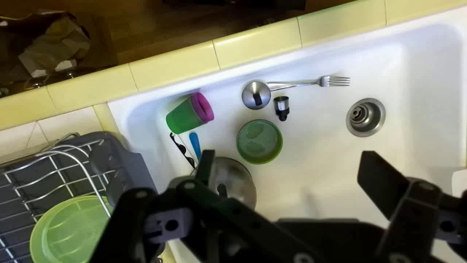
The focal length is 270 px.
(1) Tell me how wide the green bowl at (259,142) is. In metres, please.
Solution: 0.120 m
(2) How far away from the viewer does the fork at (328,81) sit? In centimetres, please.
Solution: 66.6 cm
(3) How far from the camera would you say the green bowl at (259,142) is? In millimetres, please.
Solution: 693 mm
